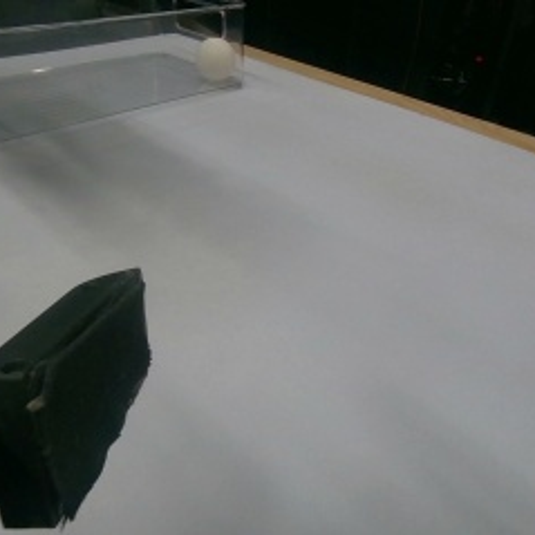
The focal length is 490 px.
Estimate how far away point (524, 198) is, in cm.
34.5
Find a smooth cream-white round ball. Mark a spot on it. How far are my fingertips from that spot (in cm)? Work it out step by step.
Where the fingertips would meet: pixel (337, 296), depth ≈ 11.2 cm
Smooth cream-white round ball: pixel (216, 61), depth ≈ 46.1 cm
Ahead = object depth - fingertip depth = 46.1 - 11.2 = 34.9 cm
Right of the fingertips ≈ -8.8 cm
Down from the fingertips ≈ -20.3 cm
Distance = sqrt(ahead^2 + right^2 + down^2) = sqrt(34.9^2 + (-8.8)^2 + (-20.3)^2) = 41.3 cm
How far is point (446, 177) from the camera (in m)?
0.361
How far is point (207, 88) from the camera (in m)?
0.472
